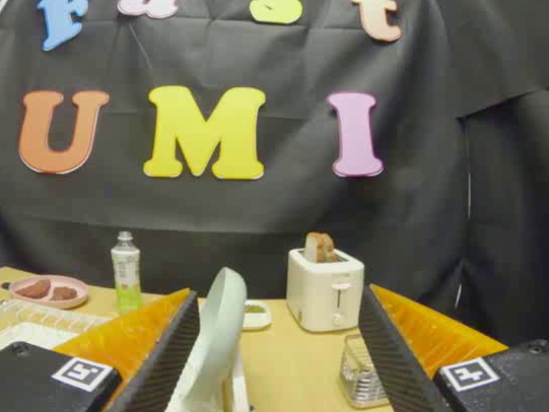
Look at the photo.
I'm trying to tell which is farther from the camera, the spot at pixel <57, 150> or the basket @ <361, 375>.
the spot at pixel <57, 150>
What's the z-distance of the toaster @ <324, 287> from the camera?
58.9 cm
Checking: how far is the spot at pixel <465, 65> from my camera right now?
86.3 cm
Give me the depth of the spot at pixel <201, 161>.
88.8 cm
what's the real distance the basket @ <361, 375> to the toaster @ <324, 287>
27.2 cm
How far apart are the spot at pixel <201, 161> and the spot at pixel <213, 160> in real space, point to point?
3.4 cm
Can you tell if the spot at pixel <79, 79> is more than 60 cm away from the camera? (yes/no)
yes
